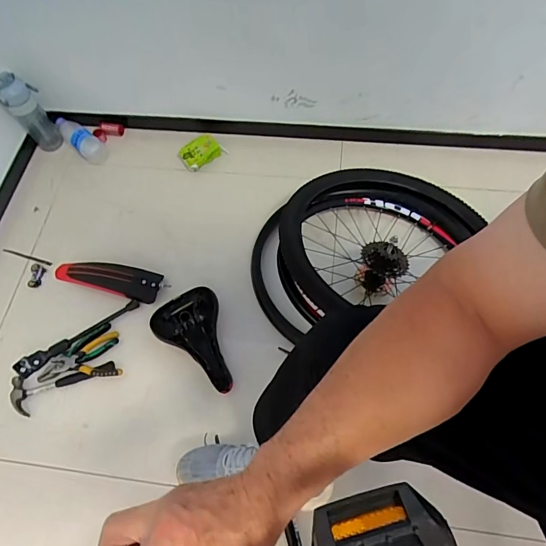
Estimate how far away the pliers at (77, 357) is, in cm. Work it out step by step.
Edges: (37, 381), (118, 332)
Physical span across the line of sight: about 21.6 cm
Apparent span = sqrt((118 - 37)^2 + (381 - 332)^2) = 95 px
Focal length: about 410 px
Depth = focal length * physical span / apparent span = 410 * 21.6 / 95 = 93.2 cm
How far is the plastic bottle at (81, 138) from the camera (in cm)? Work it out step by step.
Edges: (57, 118), (105, 160)
Physical span across the line of sight: about 17.8 cm
Apparent span = sqrt((105 - 57)^2 + (160 - 118)^2) = 64 px
Depth = focal length * physical span / apparent span = 410 * 17.8 / 64 = 114.0 cm
